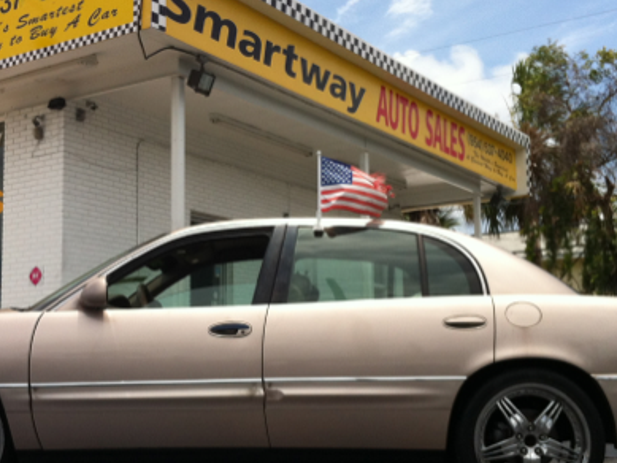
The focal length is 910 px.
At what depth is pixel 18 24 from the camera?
8.30 metres

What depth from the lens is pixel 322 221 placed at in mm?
4777

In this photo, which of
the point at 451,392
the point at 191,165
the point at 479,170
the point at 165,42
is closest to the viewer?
the point at 451,392

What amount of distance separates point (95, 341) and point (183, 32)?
161 inches

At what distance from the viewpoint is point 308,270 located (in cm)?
458

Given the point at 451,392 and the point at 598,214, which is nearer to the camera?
the point at 451,392

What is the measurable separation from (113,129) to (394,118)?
356 cm

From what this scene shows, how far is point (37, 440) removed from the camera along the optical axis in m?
4.35

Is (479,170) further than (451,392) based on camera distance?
Yes

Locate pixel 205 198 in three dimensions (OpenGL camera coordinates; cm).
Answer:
(-133, 42, -1163)

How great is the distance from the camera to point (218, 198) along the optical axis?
11896 mm

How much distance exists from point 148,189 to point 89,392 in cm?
633

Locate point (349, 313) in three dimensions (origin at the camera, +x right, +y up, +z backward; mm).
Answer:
(197, -394, -4376)

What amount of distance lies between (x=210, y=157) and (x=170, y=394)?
7702 millimetres

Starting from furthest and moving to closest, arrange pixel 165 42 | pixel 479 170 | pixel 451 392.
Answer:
pixel 479 170
pixel 165 42
pixel 451 392

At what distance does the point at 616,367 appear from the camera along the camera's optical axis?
14.1 feet

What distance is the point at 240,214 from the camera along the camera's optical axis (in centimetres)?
1227

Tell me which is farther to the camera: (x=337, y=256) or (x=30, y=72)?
(x=30, y=72)

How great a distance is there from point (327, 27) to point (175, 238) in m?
5.64

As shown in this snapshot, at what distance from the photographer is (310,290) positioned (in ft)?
14.8

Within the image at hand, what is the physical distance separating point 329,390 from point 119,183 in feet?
20.7

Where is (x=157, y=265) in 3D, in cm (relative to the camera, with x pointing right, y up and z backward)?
(-78, -18, -463)

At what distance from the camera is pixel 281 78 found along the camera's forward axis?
9.26 meters
